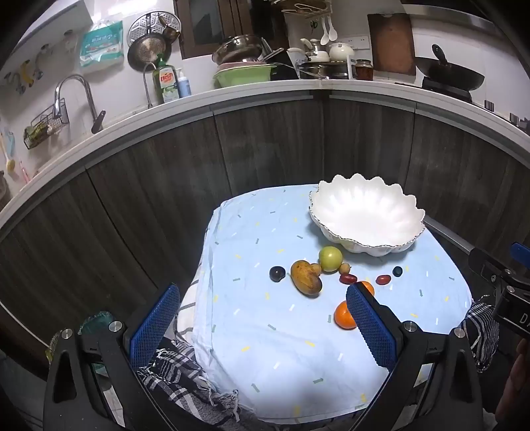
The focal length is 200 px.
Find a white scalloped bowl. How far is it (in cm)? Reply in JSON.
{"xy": [366, 217], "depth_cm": 48.1}
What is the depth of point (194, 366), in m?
0.228
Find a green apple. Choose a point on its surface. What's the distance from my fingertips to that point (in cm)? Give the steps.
Where the fingertips would meet: at (262, 277), depth ≈ 13.1 cm
Green apple: at (330, 259), depth ≈ 35.7 cm
Ahead = object depth - fingertip depth = 35.7 - 13.1 = 22.6 cm
Right of the fingertips ≈ 12.6 cm
Down from the fingertips ≈ 2.9 cm
Straight-line distance = √(ahead² + right² + down²) = √(22.6² + 12.6² + 2.9²) = 26.0 cm
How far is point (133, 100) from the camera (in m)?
0.696
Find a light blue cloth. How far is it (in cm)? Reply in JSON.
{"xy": [265, 348], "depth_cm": 27.3}
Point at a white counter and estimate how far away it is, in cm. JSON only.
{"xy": [232, 96], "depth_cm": 49.9}
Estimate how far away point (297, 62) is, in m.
0.994
